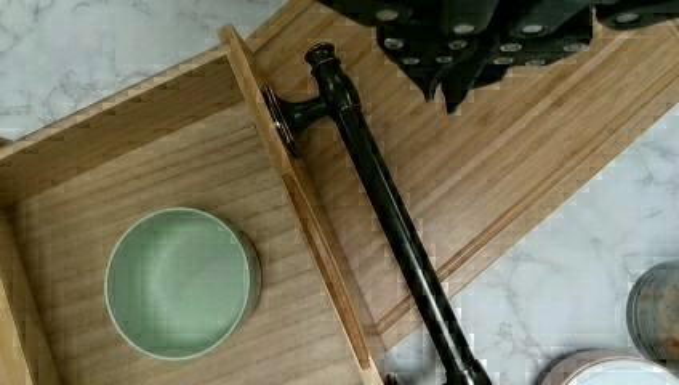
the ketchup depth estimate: not found
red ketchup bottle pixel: can't see any red ketchup bottle
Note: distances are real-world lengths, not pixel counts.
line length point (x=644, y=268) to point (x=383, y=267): 21.3cm
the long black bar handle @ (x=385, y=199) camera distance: 35.4cm
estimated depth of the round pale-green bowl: 41.0cm
